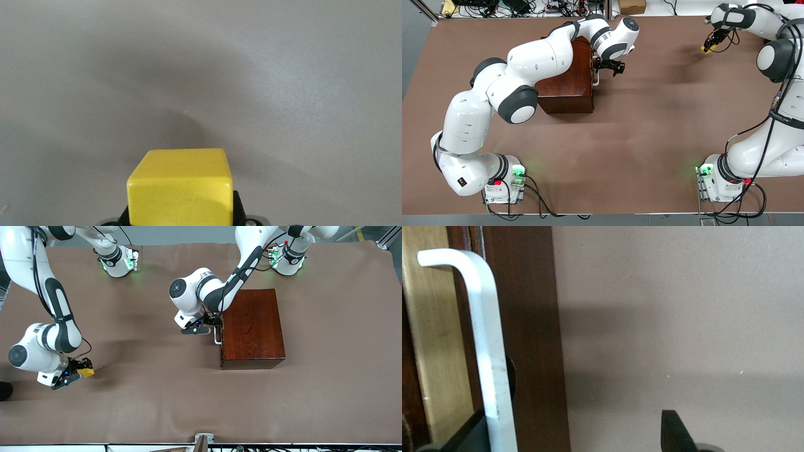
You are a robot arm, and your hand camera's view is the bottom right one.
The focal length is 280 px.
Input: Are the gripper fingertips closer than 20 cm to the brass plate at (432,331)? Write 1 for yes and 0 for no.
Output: 1
